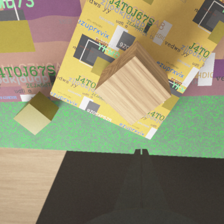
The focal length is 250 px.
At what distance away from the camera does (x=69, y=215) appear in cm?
67.9

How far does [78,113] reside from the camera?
1.133 ft

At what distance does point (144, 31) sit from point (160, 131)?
0.490 feet

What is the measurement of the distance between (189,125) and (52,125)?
19.4 cm

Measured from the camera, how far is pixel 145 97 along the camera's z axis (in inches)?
9.15

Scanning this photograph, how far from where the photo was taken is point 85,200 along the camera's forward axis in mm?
718

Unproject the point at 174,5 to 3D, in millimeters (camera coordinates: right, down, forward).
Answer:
(61, -104, 234)

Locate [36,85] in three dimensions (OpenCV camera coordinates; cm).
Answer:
(-9.7, -3.4, 33.0)

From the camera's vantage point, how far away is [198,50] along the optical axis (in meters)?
0.25

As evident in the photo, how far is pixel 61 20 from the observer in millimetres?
283

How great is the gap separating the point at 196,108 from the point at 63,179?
583 mm

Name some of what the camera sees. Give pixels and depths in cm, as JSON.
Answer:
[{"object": "cube", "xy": [37, 113], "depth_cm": 31.2}, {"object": "book", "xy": [159, 33], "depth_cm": 25.0}, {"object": "block", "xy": [134, 84], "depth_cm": 22.7}]

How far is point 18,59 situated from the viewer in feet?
1.03

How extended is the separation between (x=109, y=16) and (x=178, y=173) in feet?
2.17

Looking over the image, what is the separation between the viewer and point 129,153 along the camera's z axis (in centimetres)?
37.2
